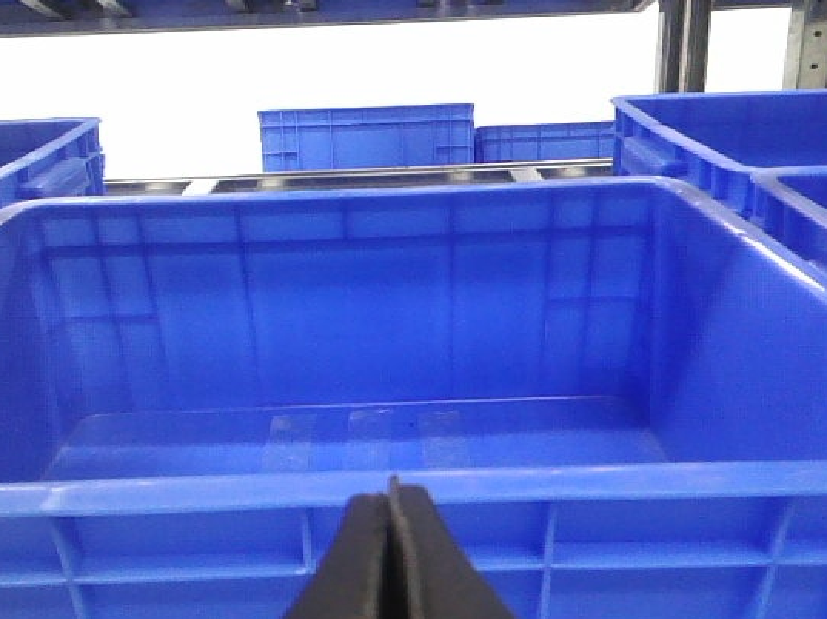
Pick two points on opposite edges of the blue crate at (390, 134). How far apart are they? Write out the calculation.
Actual size: about 42.8 cm
Edges: (261, 141), (474, 133)
Apparent size = sqrt((474 - 261)^2 + (141 - 133)^2) = 213 px
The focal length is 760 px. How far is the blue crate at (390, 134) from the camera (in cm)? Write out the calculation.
Distance = focal length * actual size / apparent size = 760 * 42.8 / 213 = 152.7 cm
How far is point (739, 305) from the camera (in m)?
0.381
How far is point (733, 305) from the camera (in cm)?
38.9
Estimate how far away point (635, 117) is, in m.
0.709
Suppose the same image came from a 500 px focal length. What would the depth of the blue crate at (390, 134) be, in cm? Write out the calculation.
Distance = focal length * actual size / apparent size = 500 * 42.8 / 213 = 100.5 cm
